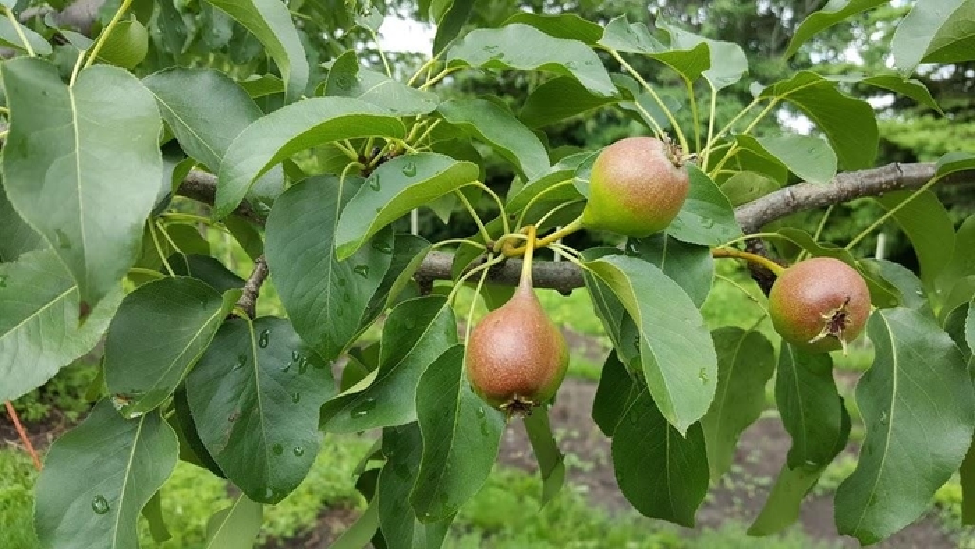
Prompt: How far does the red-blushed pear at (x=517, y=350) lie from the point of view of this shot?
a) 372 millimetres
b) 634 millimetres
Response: a

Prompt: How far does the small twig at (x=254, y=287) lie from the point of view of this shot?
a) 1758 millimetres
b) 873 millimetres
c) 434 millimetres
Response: c

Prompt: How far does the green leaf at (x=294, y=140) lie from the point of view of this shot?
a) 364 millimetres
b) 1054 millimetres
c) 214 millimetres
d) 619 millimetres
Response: a

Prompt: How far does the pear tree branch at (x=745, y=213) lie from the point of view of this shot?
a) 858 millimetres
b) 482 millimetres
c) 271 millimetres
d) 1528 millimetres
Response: b

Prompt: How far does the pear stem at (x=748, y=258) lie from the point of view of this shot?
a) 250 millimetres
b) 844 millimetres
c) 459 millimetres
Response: c

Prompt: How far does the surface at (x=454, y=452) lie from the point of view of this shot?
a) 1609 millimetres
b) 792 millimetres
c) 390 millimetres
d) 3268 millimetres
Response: c

